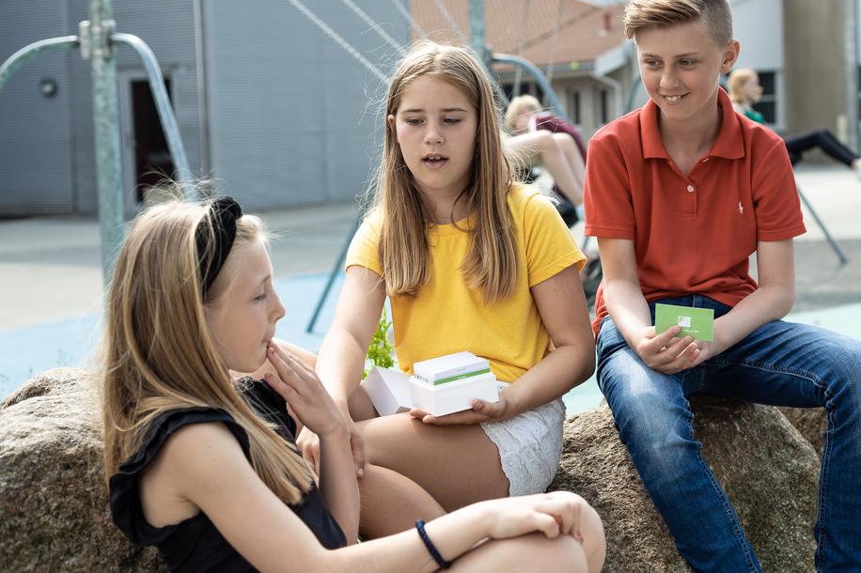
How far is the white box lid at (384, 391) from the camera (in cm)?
252.1
